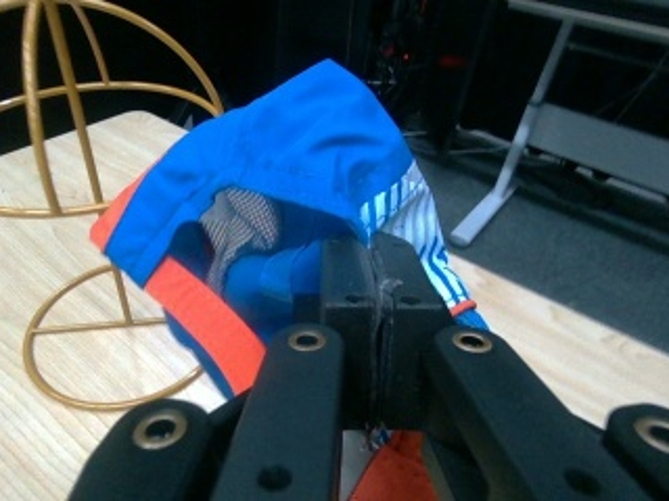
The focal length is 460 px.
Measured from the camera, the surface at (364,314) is 0.078 m away.
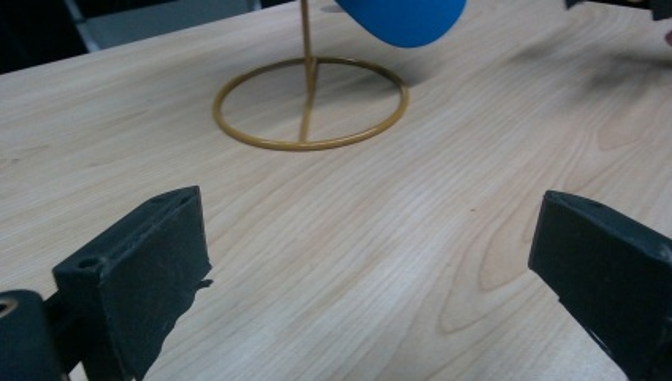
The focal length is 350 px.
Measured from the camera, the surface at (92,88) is 0.326 m away.
